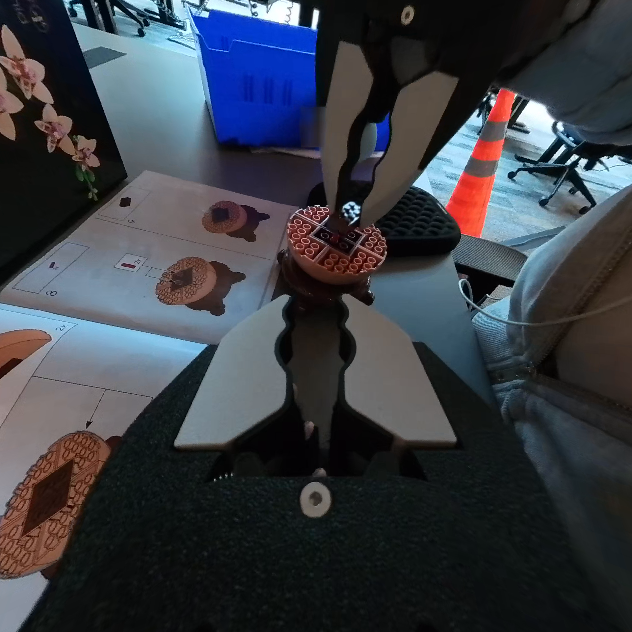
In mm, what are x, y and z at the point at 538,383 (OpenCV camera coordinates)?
(156, 47, 186)

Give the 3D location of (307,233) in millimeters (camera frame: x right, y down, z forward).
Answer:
(-7, -64, 205)

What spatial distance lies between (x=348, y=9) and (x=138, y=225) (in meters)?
0.225

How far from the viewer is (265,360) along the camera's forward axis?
87mm

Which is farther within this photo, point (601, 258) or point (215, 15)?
point (215, 15)

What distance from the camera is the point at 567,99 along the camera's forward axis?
18.3 cm

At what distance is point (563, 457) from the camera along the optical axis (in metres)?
0.152

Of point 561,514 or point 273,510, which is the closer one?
point 273,510

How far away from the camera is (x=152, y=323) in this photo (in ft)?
0.631

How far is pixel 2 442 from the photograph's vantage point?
0.445ft

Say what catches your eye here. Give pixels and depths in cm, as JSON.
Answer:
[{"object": "blue bin", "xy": [260, 85], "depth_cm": 30.7}, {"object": "orange cone", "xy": [479, 171], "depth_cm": 108.0}, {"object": "round tan studded disc", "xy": [336, 246], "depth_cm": 19.9}, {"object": "building booklet", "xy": [143, 260], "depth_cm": 22.4}, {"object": "tabletop", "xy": [164, 113], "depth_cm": 38.7}]

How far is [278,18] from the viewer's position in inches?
87.52

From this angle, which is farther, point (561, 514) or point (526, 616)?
point (561, 514)

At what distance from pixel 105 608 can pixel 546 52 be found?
11.22 inches

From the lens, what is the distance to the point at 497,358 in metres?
0.222

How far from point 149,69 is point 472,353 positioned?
0.685m

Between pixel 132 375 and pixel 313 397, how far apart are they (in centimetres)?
11.5

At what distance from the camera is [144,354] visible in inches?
6.79
